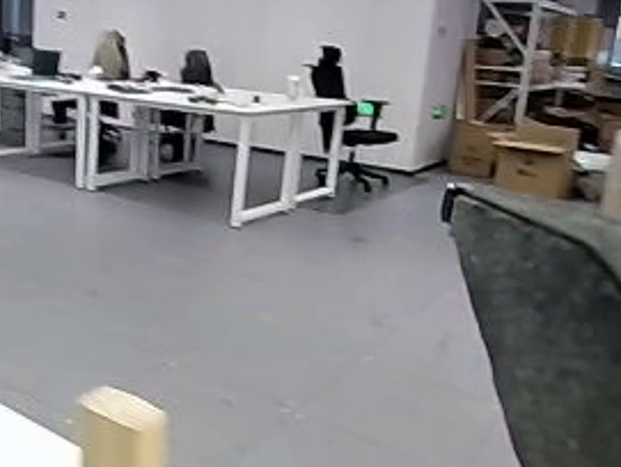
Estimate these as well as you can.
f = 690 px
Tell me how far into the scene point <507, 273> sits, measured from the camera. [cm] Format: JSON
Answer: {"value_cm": 8.8}
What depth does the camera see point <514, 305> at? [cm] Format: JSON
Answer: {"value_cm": 8.7}
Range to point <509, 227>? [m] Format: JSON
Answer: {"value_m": 0.087}
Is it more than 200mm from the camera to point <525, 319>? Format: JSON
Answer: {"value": false}
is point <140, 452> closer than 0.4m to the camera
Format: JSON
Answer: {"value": true}
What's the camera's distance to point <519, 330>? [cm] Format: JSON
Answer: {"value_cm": 8.7}
